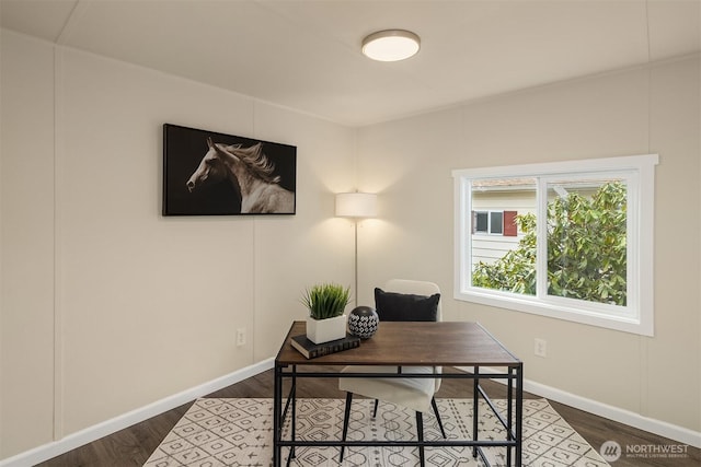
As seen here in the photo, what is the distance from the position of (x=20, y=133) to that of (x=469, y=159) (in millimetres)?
3145

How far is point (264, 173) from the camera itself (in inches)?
128

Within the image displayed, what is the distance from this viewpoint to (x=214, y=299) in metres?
2.99

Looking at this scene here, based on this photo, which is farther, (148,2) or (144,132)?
(144,132)

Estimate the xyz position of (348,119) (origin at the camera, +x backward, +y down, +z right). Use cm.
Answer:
(-390, -120, -2)

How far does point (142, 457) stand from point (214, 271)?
1295 mm

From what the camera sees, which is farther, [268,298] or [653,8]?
[268,298]

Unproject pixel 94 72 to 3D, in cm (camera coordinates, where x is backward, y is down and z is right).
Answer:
(-231, -100, -159)

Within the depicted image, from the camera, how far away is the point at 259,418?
102 inches

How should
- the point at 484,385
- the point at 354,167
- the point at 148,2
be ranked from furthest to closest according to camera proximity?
the point at 354,167
the point at 484,385
the point at 148,2

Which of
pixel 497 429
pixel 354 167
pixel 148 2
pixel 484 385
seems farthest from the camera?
pixel 354 167

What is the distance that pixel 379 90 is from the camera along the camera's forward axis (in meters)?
2.98

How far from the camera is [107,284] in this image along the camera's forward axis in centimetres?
240

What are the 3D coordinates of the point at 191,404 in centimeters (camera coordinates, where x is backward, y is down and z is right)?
(-279, 128, -120)

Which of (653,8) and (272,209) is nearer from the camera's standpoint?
(653,8)

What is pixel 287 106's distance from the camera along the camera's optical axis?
343cm

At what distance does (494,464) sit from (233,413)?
1733 millimetres

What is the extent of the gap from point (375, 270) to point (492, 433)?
6.60 ft

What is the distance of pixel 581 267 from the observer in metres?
2.85

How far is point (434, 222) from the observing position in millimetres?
3572

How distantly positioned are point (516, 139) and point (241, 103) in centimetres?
229

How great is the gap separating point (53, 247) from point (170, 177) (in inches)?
31.8

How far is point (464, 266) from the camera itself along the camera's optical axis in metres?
3.42
